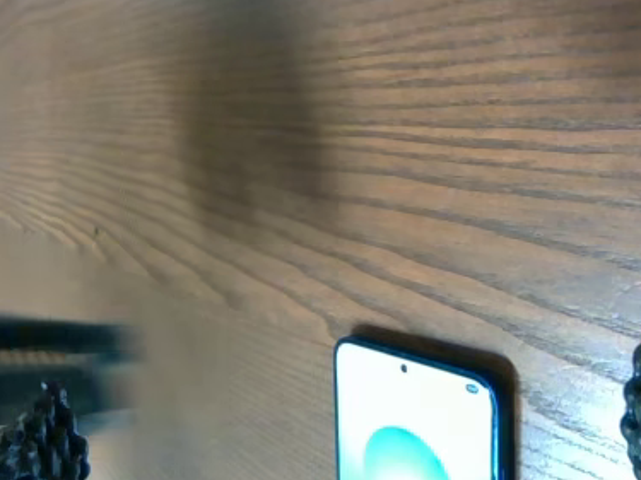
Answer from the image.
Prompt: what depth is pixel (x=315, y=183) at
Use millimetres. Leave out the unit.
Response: 237

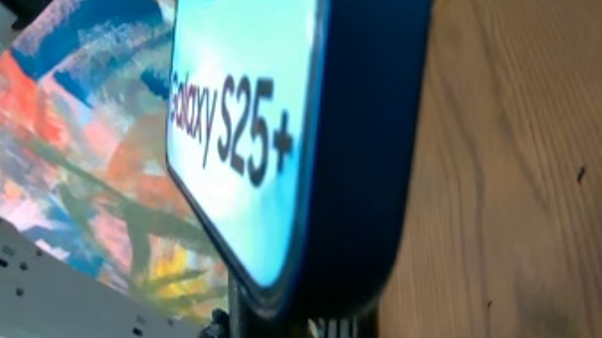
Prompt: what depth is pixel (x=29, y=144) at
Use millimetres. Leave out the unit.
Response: 1074

